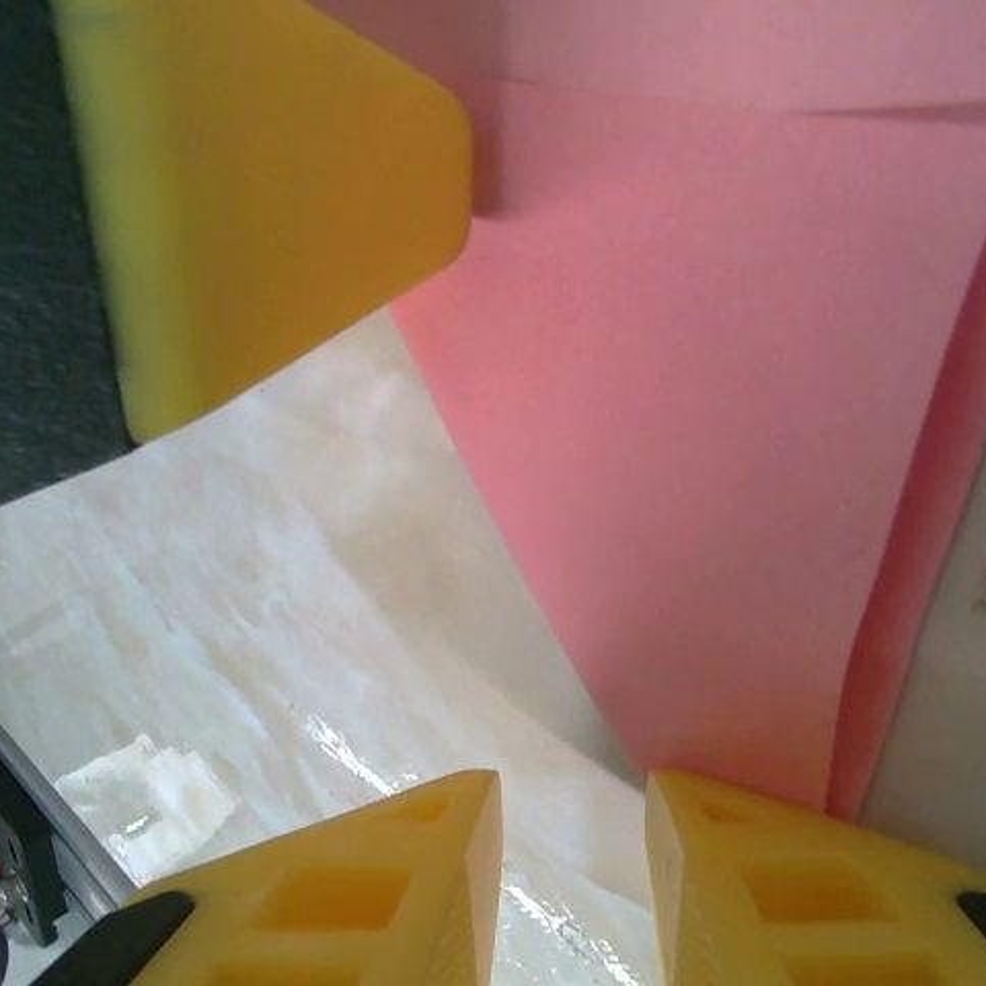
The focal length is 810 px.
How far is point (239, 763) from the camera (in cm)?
16.6
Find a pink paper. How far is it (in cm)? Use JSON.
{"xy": [680, 348], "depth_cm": 7.5}
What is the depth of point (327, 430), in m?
0.11
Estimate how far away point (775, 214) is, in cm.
6.6
